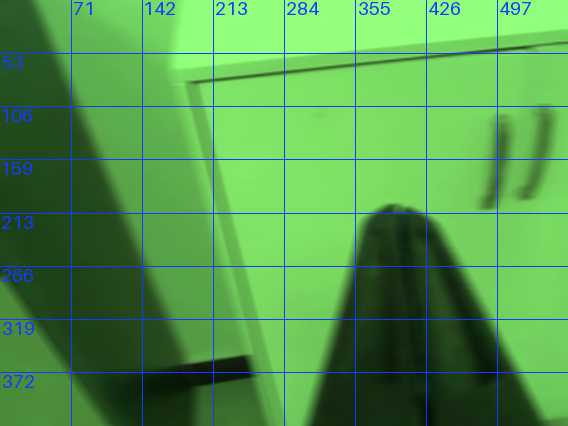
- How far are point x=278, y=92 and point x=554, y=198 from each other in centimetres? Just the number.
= 28.9
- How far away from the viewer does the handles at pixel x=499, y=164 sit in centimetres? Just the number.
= 43.1
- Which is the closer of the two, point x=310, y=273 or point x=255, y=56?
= point x=255, y=56
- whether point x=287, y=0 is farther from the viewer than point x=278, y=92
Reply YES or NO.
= YES.
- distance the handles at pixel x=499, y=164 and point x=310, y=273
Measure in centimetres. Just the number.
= 20.5
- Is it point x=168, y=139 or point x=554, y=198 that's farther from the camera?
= point x=168, y=139
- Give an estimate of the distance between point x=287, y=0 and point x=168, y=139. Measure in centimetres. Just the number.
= 33.7
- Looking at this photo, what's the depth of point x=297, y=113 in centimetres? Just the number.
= 40.4
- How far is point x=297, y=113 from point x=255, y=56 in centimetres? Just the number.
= 5.1
